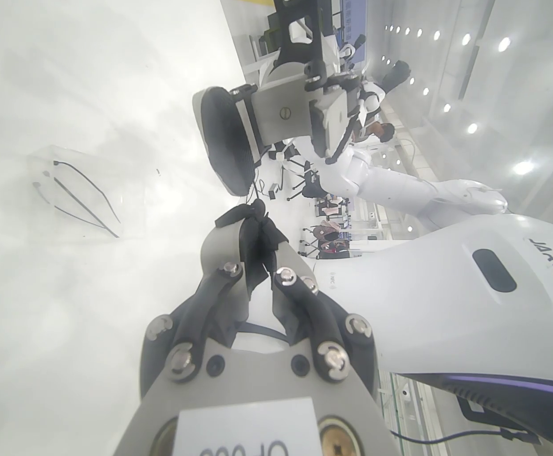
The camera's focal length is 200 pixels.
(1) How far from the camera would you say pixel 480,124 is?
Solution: About 4.100 m from the camera.
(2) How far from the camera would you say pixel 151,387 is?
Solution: About 0.055 m from the camera.
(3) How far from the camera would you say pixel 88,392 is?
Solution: About 0.216 m from the camera.
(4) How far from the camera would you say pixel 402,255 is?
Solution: About 0.395 m from the camera.
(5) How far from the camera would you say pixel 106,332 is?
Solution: About 0.236 m from the camera.
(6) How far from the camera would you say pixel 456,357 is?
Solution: About 0.283 m from the camera.
